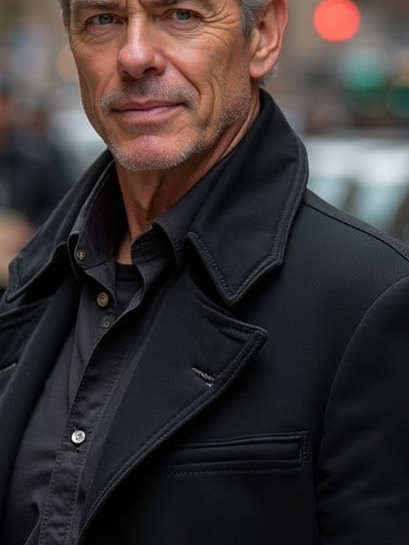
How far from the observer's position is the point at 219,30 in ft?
8.07

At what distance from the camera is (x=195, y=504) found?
2268 millimetres

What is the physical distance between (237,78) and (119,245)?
307 mm

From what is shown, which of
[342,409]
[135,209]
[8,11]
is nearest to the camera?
[342,409]

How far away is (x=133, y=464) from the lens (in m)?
2.27

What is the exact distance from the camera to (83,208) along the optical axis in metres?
2.66

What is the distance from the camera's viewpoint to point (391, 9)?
55.9 m

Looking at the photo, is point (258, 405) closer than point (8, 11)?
Yes

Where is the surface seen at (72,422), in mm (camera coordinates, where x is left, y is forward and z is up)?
(167, 2465, -189)

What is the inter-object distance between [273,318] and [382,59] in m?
47.9

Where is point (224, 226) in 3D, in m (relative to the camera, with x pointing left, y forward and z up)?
(-0.02, 2.43, 0.06)

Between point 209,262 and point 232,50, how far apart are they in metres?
0.29

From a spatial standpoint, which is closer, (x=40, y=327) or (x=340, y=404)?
(x=340, y=404)

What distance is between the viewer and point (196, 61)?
2.46 metres

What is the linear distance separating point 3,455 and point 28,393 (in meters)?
0.09

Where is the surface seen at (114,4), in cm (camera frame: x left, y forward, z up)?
(11, 245, 34)

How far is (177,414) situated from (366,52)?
4802cm

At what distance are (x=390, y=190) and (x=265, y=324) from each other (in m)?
12.1

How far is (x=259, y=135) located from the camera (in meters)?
2.51

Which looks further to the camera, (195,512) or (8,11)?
(8,11)

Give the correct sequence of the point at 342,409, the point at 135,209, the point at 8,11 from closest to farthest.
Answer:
the point at 342,409
the point at 135,209
the point at 8,11

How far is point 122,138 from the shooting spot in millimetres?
2496

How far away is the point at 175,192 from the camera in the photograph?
2.57 metres
